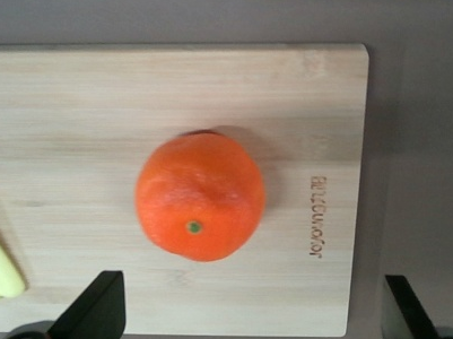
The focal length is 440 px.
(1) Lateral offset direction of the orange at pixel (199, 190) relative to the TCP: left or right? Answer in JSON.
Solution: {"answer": "left"}
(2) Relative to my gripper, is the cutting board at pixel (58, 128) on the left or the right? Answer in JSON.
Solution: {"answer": "left"}
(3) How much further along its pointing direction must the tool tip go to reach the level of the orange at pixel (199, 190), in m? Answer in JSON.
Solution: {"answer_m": 0.067}
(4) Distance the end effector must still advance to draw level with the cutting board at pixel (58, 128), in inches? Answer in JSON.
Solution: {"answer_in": 4.5}
